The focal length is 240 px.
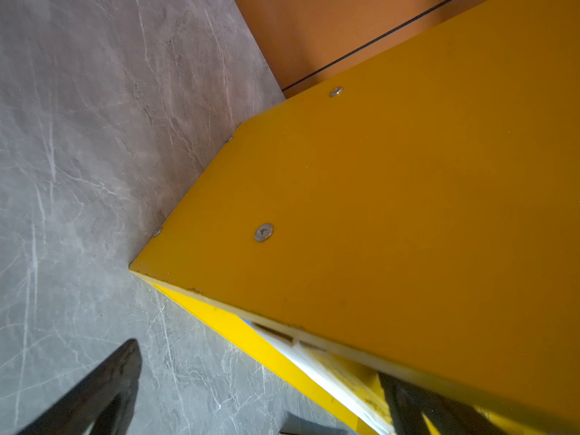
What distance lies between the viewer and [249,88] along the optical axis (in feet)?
1.013

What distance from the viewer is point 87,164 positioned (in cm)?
17.0

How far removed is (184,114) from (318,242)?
0.686ft

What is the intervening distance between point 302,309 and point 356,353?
0.82 inches

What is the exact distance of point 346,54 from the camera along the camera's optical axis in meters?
0.316

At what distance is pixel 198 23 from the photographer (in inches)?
9.93

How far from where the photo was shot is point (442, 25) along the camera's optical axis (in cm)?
16.7

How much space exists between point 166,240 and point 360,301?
0.525 ft

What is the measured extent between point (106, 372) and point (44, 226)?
0.481 feet

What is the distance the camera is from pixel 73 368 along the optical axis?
0.160 m

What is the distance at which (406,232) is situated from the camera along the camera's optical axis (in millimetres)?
84

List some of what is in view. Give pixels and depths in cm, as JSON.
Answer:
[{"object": "yellow side panel", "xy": [411, 189], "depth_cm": 9.4}]

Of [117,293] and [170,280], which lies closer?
[170,280]

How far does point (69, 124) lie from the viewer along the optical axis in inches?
6.36

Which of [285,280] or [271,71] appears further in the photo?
[271,71]

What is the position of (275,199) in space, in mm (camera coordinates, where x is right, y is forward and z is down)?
(-9, 138, -9)

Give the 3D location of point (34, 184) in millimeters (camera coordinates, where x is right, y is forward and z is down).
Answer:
(-174, 146, -21)

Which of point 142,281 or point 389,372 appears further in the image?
point 142,281
